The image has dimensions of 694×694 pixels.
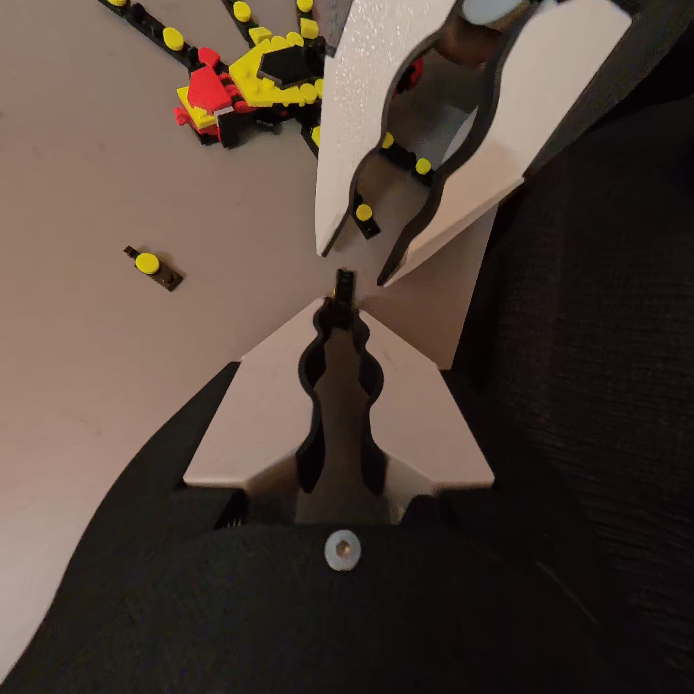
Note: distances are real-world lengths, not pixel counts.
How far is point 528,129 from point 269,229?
0.356ft

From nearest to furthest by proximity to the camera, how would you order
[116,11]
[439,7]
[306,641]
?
[306,641] < [439,7] < [116,11]

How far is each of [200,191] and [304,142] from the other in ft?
0.20

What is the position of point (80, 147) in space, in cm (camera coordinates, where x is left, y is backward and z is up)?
(11.0, -12.7, 8.3)

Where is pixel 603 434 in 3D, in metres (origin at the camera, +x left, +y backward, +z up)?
(-0.112, -0.137, -0.038)

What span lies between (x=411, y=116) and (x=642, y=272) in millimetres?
147

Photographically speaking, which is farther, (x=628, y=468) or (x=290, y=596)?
(x=628, y=468)

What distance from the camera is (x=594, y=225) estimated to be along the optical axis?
0.537 ft

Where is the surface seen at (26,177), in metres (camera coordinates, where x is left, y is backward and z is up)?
(0.125, -0.121, 0.067)

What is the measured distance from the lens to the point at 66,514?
0.378 feet

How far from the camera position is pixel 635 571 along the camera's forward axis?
12.5 centimetres

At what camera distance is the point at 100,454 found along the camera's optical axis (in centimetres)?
12.0

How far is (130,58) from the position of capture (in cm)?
13.6

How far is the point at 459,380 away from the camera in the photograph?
91 mm

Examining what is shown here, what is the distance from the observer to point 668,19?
7.8 centimetres

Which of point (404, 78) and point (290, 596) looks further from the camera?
point (404, 78)

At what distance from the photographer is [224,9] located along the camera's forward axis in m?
0.15

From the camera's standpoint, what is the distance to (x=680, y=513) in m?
0.12

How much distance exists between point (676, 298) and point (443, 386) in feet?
0.41

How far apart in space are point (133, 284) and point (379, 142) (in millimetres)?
111

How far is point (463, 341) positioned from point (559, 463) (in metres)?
0.07

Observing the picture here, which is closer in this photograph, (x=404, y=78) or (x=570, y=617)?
(x=570, y=617)

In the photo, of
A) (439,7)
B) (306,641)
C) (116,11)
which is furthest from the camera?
(116,11)
